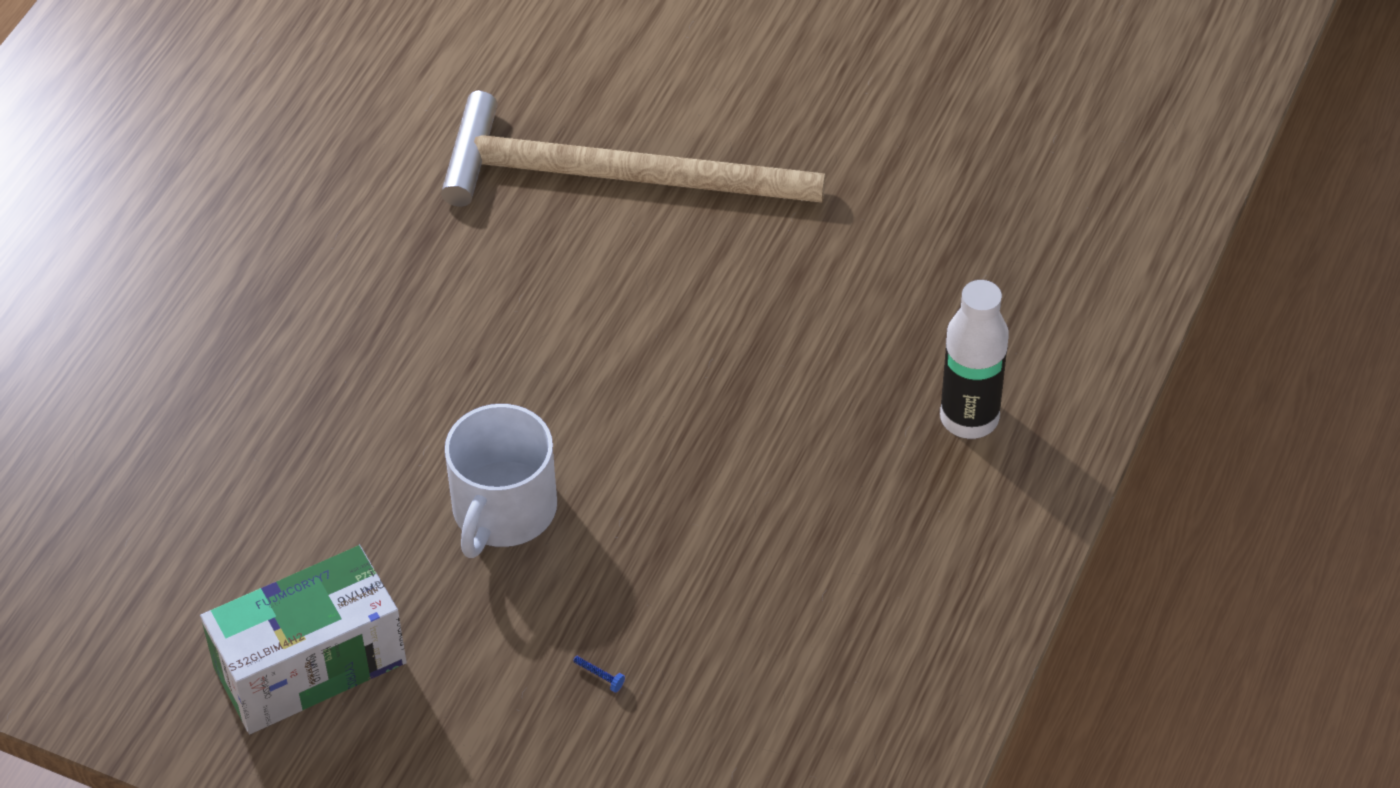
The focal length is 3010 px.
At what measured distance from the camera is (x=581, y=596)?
2.309 meters

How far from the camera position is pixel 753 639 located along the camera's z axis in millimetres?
2283

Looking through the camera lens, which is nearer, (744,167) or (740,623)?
(740,623)

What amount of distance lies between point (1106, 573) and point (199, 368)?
1.160 metres

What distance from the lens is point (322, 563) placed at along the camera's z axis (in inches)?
88.21

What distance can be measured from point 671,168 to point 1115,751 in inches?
35.24

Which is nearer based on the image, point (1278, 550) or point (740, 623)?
point (740, 623)

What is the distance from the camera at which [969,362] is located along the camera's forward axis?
2.322 metres

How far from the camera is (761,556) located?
7.644 ft

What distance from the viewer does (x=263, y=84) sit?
8.673 feet

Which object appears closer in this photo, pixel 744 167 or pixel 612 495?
pixel 612 495

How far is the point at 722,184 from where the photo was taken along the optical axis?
2.544 meters

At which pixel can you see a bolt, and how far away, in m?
[602, 674], 2.254 m

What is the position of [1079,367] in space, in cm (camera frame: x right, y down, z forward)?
(30.8, -2.2, 244.0)

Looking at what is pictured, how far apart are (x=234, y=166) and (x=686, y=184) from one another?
0.391 m

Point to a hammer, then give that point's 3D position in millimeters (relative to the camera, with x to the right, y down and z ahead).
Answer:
[606,163], at (-79, -196, 2552)

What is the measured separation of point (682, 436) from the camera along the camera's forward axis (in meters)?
2.402

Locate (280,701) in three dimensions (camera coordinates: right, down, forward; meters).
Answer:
(-0.310, 0.227, 2.225)

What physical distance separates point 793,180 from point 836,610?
1.376 feet
